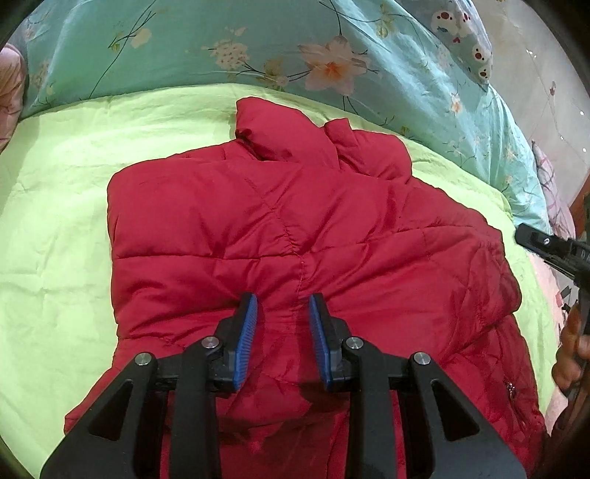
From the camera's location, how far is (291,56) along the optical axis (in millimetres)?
255

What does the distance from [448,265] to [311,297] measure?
123mm

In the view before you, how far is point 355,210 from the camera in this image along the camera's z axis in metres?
0.149

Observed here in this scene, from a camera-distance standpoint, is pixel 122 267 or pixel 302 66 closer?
pixel 122 267

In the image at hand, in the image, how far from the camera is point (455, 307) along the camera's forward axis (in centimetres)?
13.1

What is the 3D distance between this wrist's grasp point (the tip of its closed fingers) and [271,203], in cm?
5.8

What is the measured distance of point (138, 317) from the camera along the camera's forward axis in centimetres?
9.2

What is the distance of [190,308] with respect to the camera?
4.16 inches

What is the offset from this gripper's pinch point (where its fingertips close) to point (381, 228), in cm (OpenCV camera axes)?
(6.6, -4.3, 1.9)

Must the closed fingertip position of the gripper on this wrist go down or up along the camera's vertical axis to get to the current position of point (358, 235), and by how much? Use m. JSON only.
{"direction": "up", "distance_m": 0.038}

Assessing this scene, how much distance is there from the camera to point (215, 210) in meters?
0.123

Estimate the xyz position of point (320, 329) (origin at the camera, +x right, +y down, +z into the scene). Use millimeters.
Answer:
(14, 36, 87)

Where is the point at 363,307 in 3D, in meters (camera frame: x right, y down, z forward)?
(0.045, 0.039, 0.124)

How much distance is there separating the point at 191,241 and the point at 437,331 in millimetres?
161

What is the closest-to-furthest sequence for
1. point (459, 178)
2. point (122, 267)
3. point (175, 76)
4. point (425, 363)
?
point (425, 363), point (122, 267), point (175, 76), point (459, 178)

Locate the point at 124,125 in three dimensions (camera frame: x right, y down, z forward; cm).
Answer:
(-21.4, -15.2, 21.8)

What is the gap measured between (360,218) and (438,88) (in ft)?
1.397

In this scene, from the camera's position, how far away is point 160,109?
237 millimetres

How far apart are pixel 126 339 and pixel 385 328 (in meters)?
0.141

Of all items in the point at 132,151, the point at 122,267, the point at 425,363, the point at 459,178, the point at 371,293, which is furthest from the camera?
the point at 459,178

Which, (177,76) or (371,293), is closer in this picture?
(371,293)

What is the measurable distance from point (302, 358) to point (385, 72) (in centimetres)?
41.3

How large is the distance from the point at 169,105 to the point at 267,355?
0.316 meters

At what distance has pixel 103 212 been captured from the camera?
0.170 metres

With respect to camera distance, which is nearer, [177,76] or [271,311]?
[271,311]

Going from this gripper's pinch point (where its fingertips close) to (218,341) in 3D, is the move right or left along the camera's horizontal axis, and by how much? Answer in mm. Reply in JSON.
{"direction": "left", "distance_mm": 24}

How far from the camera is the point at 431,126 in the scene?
0.372 metres
